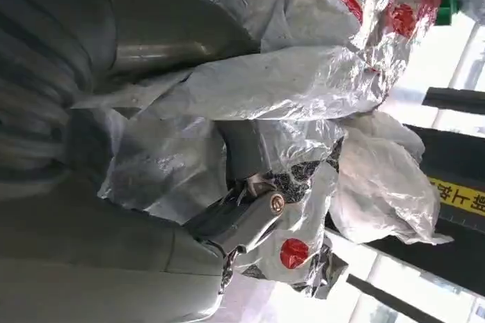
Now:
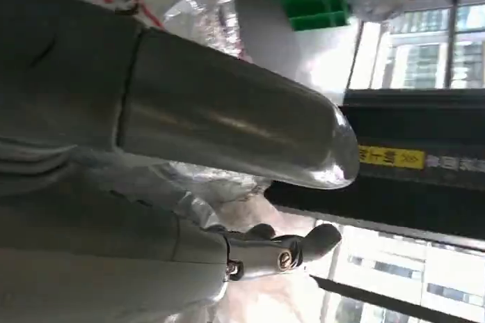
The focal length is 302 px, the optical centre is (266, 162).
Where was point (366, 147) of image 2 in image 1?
[450, 184]
